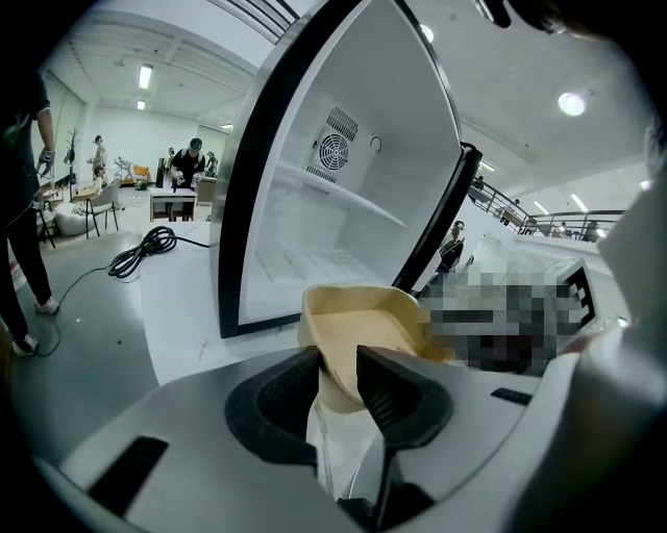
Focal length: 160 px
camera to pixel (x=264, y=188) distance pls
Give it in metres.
0.105 m

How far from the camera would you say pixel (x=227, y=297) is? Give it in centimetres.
13.6 cm

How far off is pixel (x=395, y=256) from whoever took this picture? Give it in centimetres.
40.9 cm

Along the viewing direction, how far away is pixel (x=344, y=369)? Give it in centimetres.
12.1 cm

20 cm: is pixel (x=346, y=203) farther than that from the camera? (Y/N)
Y

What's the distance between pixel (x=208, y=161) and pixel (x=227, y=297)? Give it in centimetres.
543.2 cm

